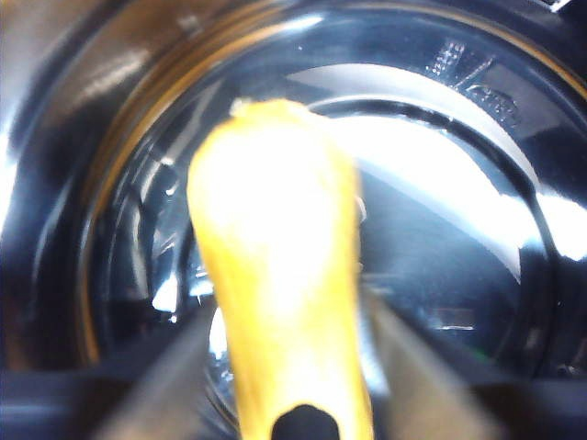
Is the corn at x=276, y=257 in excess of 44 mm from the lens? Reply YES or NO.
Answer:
YES
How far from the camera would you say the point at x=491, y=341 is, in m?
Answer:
0.158 m, roughly.
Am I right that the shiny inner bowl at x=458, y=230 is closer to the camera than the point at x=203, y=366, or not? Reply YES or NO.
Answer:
NO
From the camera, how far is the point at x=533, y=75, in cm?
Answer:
I'd estimate 13.0 cm.
